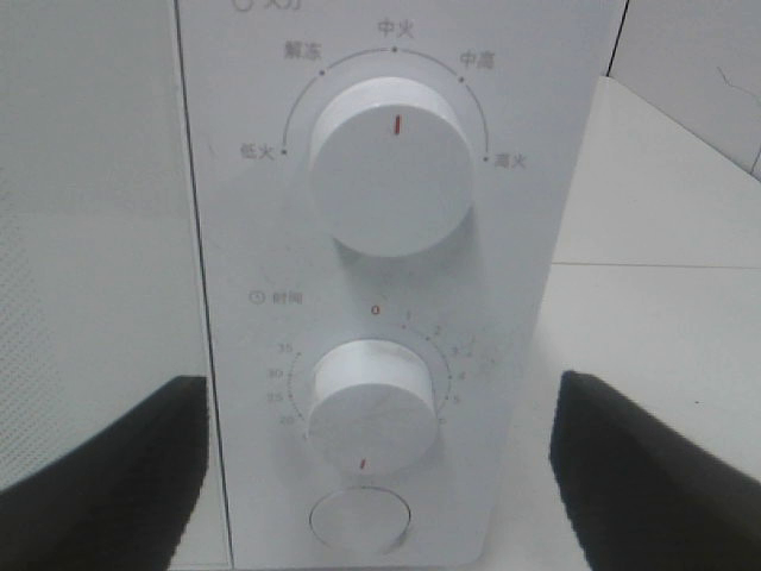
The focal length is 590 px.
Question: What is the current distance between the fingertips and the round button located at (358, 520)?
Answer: 112 mm

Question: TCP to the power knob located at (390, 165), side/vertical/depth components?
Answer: Right 3 mm, up 46 mm, forward 24 mm

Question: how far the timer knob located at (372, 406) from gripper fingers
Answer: 43 mm

